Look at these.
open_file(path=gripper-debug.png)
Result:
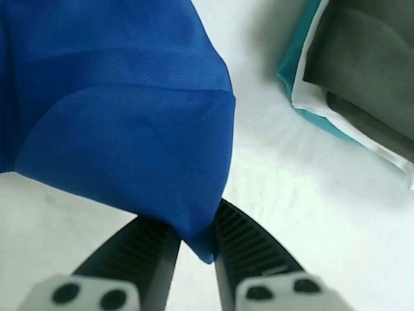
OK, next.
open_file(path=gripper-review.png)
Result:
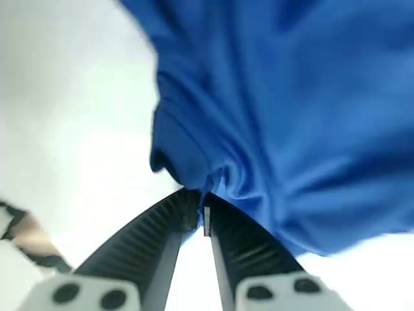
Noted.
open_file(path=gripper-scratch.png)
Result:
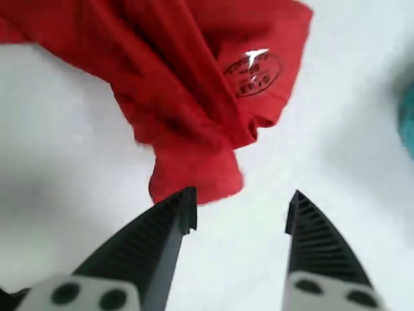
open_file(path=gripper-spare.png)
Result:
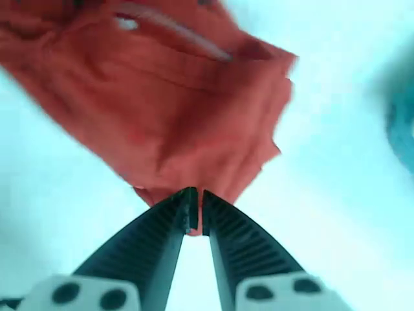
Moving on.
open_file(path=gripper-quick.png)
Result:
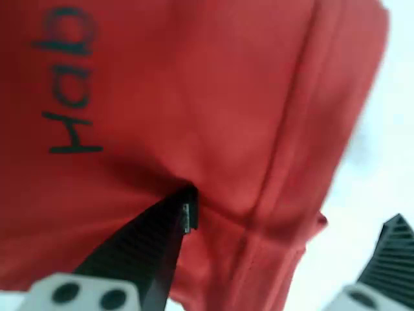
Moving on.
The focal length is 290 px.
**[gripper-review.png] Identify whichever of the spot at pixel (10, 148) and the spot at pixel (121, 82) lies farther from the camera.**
spot at pixel (10, 148)

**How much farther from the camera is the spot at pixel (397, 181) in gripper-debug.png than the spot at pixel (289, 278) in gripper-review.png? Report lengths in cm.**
13.1

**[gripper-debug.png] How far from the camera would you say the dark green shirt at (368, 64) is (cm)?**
13.4

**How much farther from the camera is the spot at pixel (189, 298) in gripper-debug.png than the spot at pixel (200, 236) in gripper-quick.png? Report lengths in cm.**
6.8

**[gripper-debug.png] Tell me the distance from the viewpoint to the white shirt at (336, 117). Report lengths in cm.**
15.4

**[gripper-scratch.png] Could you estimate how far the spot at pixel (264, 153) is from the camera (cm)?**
23.1

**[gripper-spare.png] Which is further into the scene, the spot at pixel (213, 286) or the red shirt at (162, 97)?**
spot at pixel (213, 286)

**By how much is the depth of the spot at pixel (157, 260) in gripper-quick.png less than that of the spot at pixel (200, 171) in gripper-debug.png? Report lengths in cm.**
3.2

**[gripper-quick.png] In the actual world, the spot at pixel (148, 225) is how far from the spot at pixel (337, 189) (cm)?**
8.6

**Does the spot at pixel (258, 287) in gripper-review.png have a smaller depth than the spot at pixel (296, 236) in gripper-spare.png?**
Yes

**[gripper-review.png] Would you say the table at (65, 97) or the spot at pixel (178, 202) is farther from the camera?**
table at (65, 97)

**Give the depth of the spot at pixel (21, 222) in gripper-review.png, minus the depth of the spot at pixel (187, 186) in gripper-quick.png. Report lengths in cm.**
5.9

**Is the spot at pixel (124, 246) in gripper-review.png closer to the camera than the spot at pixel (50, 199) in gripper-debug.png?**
Yes

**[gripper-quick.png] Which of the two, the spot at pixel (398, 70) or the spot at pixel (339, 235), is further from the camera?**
spot at pixel (339, 235)

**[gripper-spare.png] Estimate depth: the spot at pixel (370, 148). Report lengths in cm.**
20.8

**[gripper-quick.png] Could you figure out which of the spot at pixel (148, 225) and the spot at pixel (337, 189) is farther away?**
spot at pixel (337, 189)

